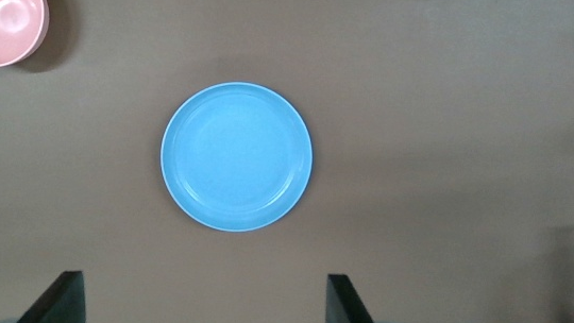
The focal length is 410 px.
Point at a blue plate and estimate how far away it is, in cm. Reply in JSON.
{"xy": [236, 156], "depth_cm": 55.7}
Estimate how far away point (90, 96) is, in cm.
55.6
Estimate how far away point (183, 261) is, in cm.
58.0
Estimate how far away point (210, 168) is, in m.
0.558
